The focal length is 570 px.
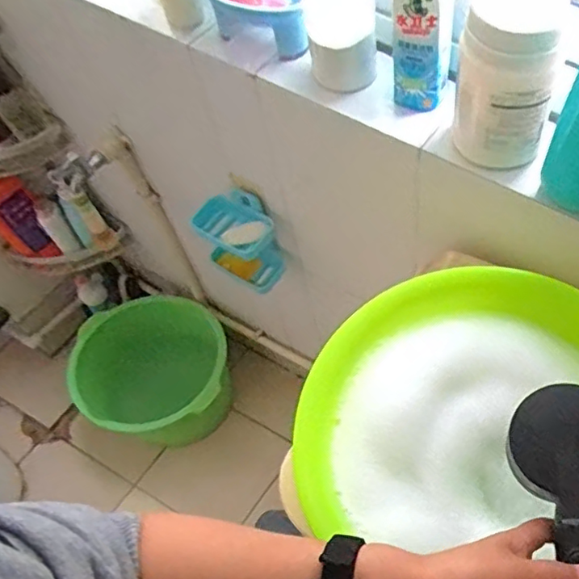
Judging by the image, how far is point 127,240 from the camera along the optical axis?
147.4cm

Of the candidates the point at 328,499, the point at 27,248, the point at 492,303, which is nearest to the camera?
the point at 328,499

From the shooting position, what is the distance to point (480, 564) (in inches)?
12.51

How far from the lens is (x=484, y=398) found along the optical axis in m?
0.552

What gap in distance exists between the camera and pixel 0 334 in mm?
1647

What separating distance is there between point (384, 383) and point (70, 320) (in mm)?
1268

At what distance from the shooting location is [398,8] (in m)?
0.662

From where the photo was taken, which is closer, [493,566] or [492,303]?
[493,566]

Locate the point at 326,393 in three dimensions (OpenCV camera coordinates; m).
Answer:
(0.041, 0.107, 0.569)

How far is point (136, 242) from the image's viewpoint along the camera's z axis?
146.8 centimetres

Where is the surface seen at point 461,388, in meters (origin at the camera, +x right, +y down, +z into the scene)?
(0.180, 0.104, 0.562)

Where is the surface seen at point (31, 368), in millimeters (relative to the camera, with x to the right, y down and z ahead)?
(-653, 236, 1703)

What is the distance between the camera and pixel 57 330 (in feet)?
5.482

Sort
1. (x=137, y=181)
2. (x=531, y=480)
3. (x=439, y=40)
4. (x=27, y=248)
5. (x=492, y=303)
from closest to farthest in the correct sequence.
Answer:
(x=531, y=480), (x=492, y=303), (x=439, y=40), (x=137, y=181), (x=27, y=248)

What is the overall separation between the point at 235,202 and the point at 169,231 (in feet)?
1.365

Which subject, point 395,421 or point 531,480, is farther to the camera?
point 395,421

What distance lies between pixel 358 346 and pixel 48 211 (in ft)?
3.452

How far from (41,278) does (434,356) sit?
1.221m

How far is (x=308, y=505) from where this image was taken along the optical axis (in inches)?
20.20

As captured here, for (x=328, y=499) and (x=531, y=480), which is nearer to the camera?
(x=531, y=480)

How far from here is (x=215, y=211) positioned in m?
1.042

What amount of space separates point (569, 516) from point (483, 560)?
0.085 meters

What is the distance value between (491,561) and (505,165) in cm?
47.9
